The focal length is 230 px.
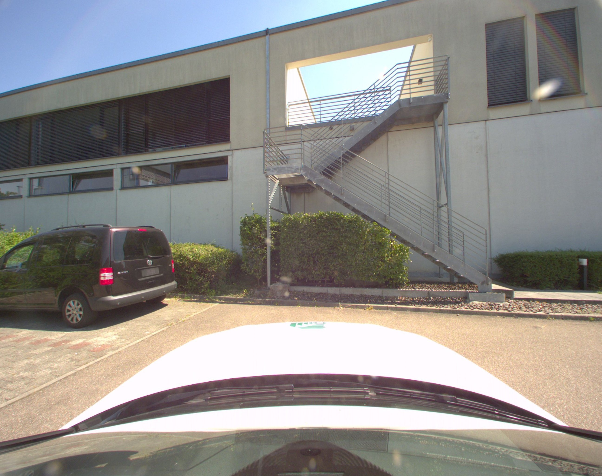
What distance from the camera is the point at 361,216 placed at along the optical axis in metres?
6.49

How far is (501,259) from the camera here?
6.32 metres

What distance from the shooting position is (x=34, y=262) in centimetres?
442

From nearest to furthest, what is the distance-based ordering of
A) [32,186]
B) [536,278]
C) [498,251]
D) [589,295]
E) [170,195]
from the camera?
[589,295] < [536,278] < [498,251] < [170,195] < [32,186]

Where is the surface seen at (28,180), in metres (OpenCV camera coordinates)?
(-13.94, -2.79, 11.34)

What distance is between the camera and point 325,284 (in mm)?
6057

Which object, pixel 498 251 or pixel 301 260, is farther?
pixel 498 251

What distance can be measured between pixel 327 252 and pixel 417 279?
297 cm

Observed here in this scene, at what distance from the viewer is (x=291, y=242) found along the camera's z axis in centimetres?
577

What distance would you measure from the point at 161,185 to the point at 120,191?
2.06 m

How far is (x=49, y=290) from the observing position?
423cm

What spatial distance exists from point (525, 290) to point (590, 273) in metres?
1.62

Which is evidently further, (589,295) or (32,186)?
(32,186)

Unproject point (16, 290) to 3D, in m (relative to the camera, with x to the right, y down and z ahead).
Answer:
(-5.54, 1.02, 4.32)

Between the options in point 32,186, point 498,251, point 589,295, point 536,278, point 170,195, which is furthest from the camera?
point 32,186

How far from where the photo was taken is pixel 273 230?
6872 mm

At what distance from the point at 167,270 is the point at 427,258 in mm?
6477

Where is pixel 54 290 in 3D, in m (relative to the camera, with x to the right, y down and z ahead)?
(-4.66, 0.99, 4.19)

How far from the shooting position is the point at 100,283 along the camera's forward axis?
4045mm

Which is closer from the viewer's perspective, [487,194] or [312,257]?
[312,257]

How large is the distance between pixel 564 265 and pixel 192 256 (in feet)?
30.7

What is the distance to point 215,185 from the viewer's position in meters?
8.97

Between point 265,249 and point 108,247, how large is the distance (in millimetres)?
3616
